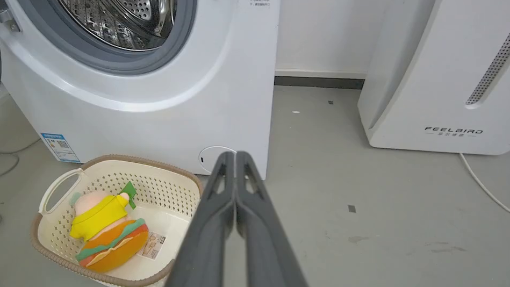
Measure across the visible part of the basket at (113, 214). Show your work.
Actual span ≈ 25.4 cm
Edges: (88, 277), (137, 158)
Apparent span = √((137 − 88)² + (277 − 158)²) = 129 px
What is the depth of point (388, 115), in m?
0.683
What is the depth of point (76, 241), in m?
0.553
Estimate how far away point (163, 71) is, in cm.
52.3
